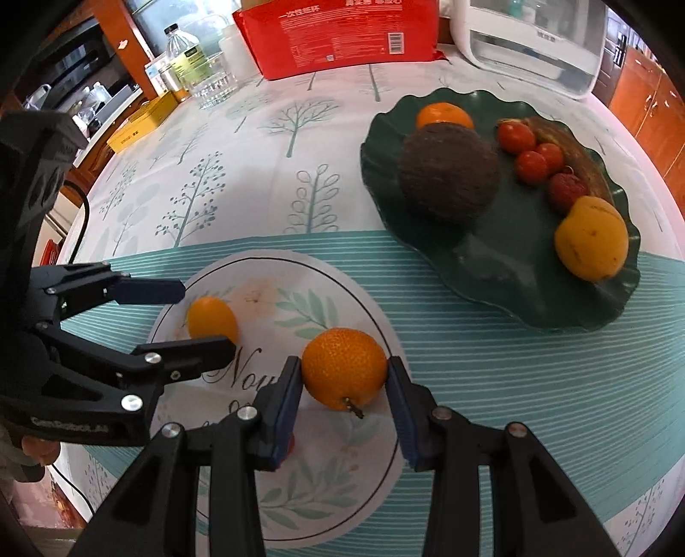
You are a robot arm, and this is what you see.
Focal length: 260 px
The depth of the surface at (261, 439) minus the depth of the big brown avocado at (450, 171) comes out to -4.2 centimetres.
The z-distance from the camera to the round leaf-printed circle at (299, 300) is 15.9 centimetres.
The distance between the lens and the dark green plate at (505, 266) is 13.6 centimetres.
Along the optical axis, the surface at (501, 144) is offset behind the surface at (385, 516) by 6.1 centimetres.
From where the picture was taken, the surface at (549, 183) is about 13.6 centimetres away.
